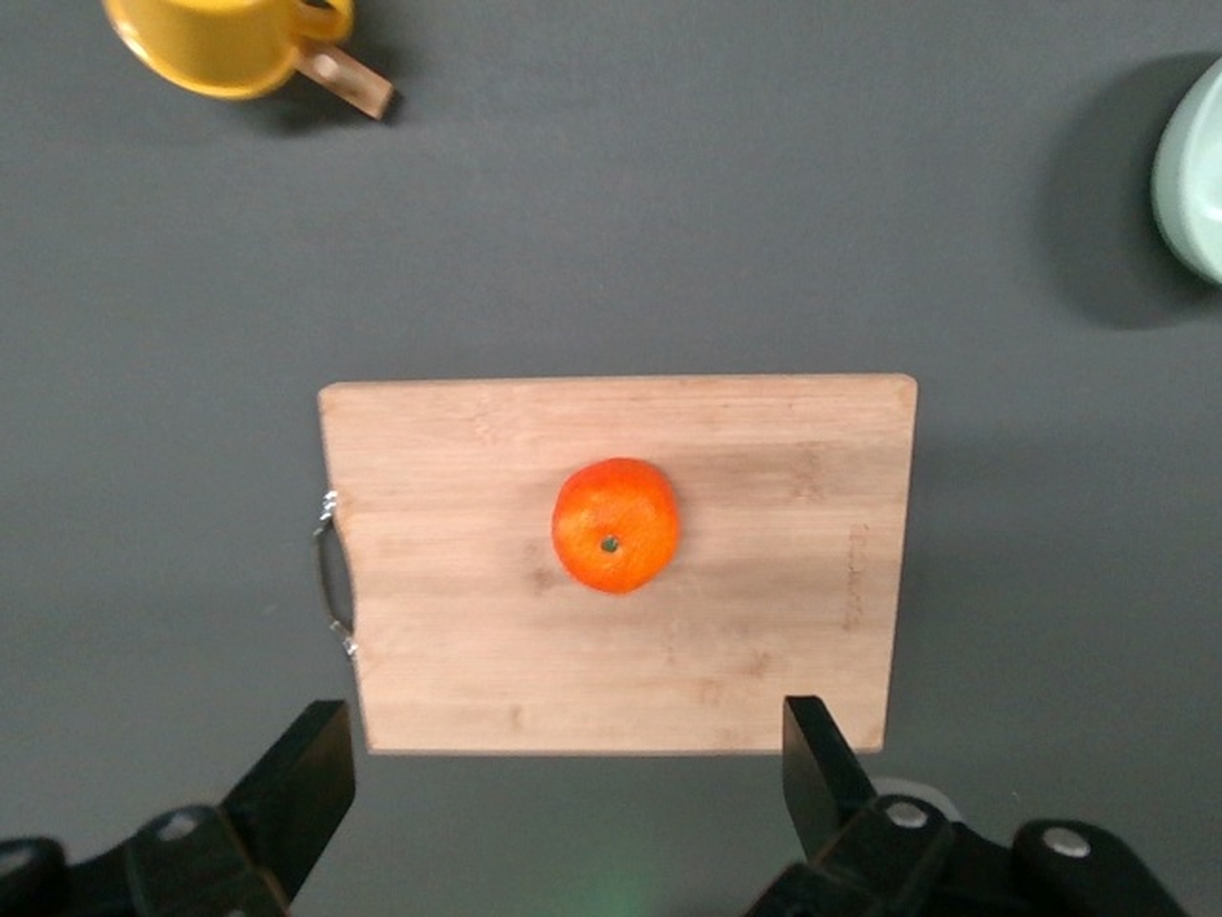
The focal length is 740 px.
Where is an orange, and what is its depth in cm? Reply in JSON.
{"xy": [617, 514], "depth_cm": 37.0}
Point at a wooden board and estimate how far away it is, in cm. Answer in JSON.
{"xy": [485, 650], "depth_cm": 45.7}
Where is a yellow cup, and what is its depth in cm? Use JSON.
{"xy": [226, 48], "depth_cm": 30.3}
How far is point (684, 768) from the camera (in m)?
0.489
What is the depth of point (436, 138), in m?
0.387
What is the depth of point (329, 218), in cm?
39.9
